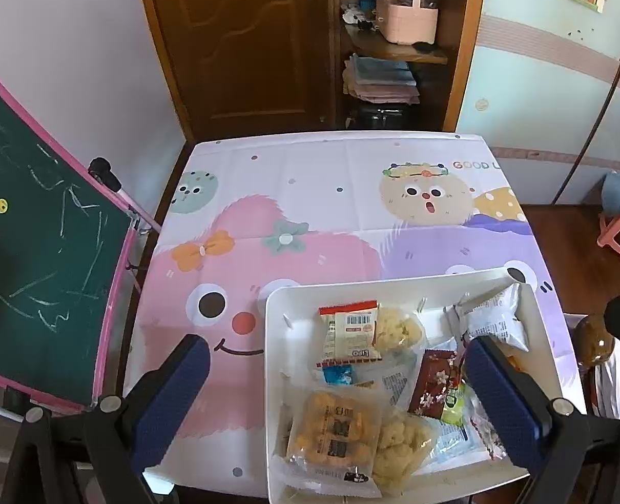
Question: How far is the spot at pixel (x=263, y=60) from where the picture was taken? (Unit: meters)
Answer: About 1.310m.

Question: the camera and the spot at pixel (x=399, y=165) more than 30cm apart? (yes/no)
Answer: Yes.

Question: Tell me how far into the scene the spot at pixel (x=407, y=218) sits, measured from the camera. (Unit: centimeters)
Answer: About 49.1cm.

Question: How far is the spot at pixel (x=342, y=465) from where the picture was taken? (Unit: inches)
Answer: About 9.2in.

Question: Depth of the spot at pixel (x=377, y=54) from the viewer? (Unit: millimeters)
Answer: About 848mm.

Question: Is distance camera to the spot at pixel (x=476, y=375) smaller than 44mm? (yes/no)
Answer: No.

